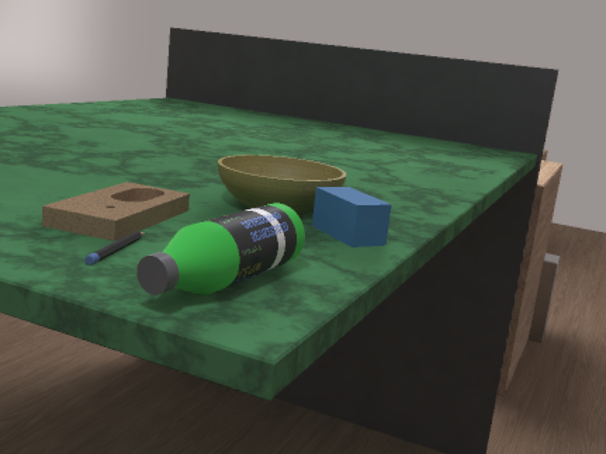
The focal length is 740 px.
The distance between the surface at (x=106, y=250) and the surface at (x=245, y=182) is 0.235 m.
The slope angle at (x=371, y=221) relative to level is 90 degrees.
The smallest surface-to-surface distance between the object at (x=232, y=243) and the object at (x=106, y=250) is 0.077 m.
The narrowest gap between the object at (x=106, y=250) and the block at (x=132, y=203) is 0.010 m.
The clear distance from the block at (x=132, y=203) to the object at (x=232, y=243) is 0.114 m.
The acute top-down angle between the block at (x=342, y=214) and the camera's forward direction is 31 degrees.
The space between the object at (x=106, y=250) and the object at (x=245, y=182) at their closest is 0.157 m.
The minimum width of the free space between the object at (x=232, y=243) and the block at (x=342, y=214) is 0.110 m.
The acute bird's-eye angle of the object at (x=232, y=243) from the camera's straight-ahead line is 28 degrees.
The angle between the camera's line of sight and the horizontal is 14 degrees.
